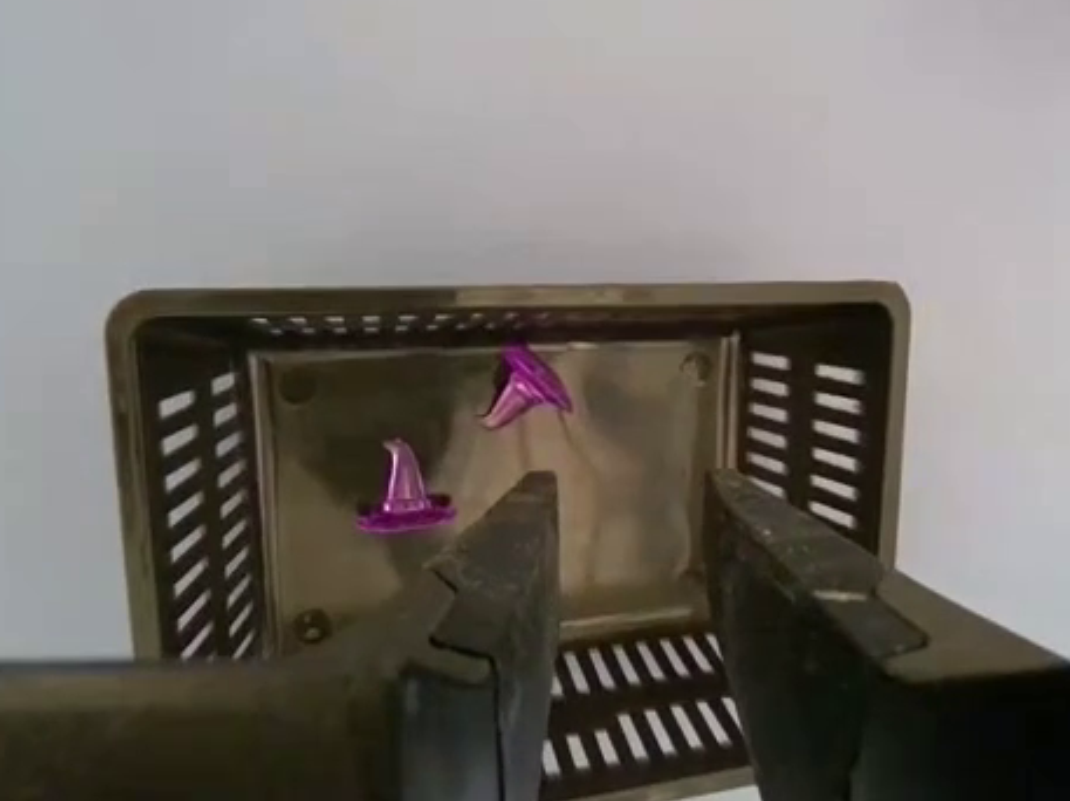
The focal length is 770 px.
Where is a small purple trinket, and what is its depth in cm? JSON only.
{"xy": [413, 511], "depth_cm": 18.6}
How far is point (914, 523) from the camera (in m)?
0.230
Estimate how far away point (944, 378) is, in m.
0.226
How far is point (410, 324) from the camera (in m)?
0.162
